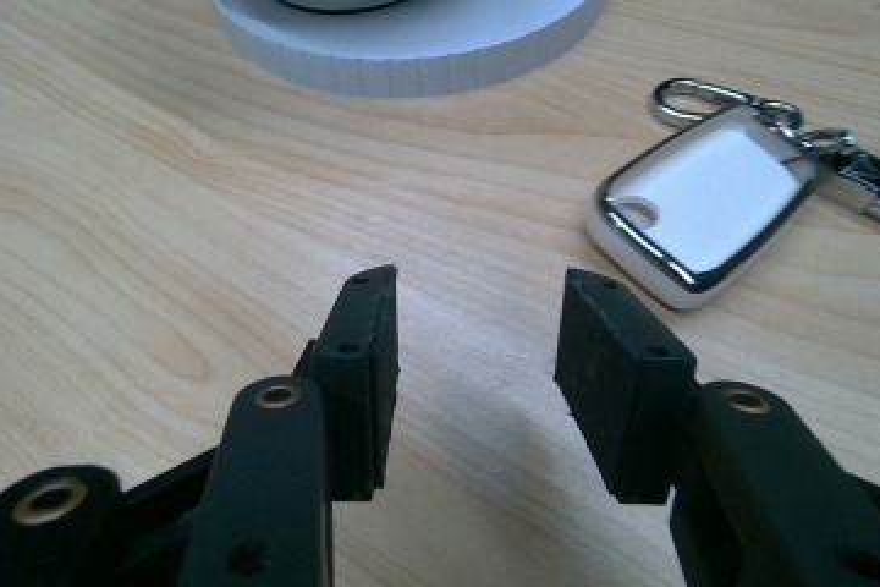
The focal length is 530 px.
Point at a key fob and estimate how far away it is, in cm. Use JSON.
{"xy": [690, 211], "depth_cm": 14.2}
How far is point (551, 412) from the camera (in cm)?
12.6
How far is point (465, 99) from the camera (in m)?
0.186
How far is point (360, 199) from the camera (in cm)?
16.3
